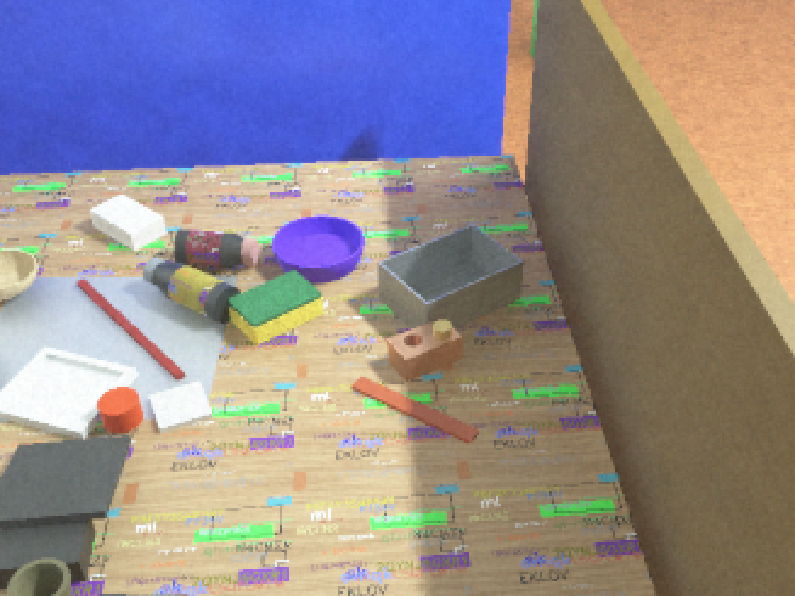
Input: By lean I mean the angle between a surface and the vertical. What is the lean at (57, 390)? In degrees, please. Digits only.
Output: 90
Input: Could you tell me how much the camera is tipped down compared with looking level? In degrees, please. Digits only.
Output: 38
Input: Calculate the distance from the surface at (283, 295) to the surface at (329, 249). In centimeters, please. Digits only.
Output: 13
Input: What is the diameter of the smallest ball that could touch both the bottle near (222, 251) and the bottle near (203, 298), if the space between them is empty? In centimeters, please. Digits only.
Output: 2
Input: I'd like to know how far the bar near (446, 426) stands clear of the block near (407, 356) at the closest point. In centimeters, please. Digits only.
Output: 2
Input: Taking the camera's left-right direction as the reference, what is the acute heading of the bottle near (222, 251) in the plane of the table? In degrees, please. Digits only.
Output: 7
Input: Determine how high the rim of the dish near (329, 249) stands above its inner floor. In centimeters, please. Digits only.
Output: 2
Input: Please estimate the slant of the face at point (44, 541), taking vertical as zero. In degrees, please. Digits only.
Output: 90
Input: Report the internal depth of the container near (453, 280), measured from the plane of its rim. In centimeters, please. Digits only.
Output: 5
